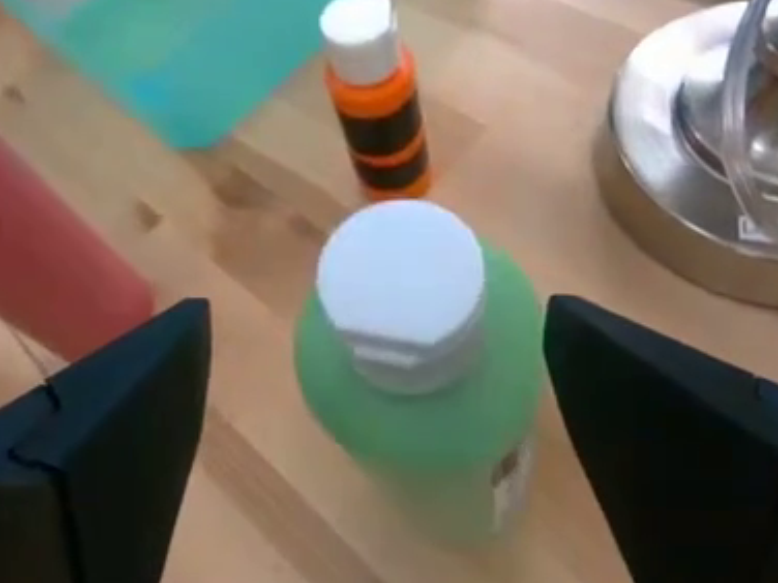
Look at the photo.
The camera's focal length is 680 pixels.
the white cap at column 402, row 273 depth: 10.9 centimeters
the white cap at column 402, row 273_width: 2.6 centimeters
